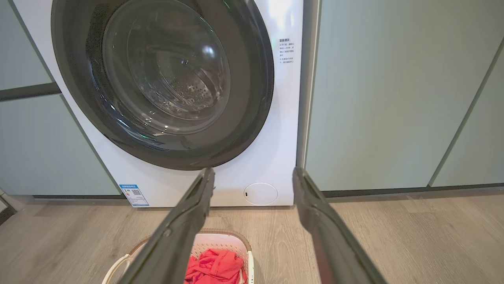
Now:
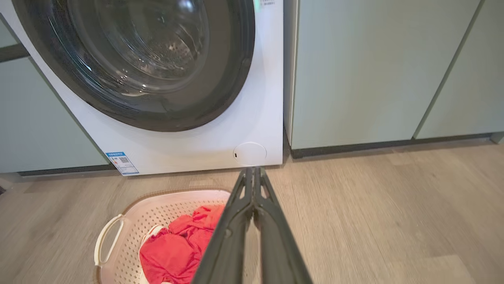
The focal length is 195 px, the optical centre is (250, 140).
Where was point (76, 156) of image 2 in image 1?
[90, 185]
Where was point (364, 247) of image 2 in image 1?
out of view
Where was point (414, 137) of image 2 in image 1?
[430, 185]
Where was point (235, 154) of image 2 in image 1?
[246, 193]
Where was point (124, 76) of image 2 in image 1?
[149, 118]
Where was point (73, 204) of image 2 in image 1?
[81, 233]
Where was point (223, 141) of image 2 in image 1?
[235, 180]
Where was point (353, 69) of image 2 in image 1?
[366, 118]
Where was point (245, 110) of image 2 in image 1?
[259, 152]
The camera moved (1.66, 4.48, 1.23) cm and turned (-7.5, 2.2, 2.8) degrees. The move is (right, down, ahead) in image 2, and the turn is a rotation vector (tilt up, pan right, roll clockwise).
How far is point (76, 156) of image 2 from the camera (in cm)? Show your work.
In image 1: (90, 185)
Lens distortion: too large to triangulate
Depth ≈ 67.5 cm
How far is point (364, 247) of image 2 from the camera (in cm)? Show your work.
In image 1: out of view, so can't triangulate
Depth ≈ 48.1 cm
